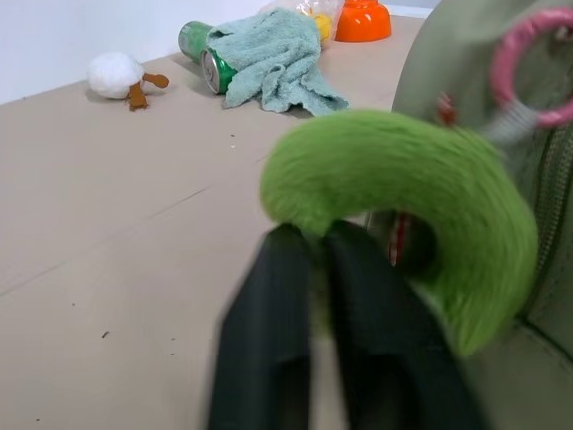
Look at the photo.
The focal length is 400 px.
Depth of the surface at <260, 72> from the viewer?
0.433 metres
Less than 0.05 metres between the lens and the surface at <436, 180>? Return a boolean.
False
